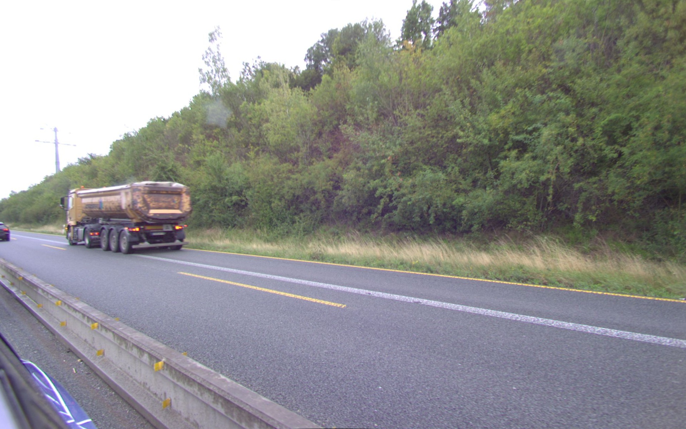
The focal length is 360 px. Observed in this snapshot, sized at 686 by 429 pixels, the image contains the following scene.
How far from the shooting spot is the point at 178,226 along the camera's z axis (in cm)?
1472

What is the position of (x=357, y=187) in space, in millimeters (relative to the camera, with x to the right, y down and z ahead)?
(839, -1085, 15502)

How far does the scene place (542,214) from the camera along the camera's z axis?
1138cm

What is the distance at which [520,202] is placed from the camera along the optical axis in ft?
36.5

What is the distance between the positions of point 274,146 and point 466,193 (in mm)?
13796

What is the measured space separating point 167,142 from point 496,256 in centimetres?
4077

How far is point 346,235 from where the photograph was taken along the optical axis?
1556 cm

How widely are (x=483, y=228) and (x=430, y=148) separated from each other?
192 inches

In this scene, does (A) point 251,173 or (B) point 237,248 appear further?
(A) point 251,173

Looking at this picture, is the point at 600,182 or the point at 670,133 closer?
the point at 670,133

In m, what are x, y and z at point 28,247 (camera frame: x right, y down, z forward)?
(-18.52, 1.98, 21.34)

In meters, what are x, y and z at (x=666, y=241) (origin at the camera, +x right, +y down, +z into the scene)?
(8.14, 0.68, 8.83)

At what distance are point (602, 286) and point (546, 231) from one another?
4426mm

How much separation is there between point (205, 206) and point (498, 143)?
37.3ft

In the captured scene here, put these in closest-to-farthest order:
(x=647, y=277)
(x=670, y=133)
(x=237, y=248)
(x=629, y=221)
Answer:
1. (x=647, y=277)
2. (x=670, y=133)
3. (x=629, y=221)
4. (x=237, y=248)

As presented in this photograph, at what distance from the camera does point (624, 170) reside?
9562 mm

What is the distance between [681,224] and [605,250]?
1.65 m

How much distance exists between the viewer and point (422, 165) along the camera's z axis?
1438 cm

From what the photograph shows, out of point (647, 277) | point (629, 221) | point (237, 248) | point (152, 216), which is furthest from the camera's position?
point (237, 248)

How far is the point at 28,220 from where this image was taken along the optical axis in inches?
2663

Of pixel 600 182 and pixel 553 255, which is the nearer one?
pixel 553 255

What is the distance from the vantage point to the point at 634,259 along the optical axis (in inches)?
302

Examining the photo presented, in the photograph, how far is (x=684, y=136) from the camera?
8.03 meters
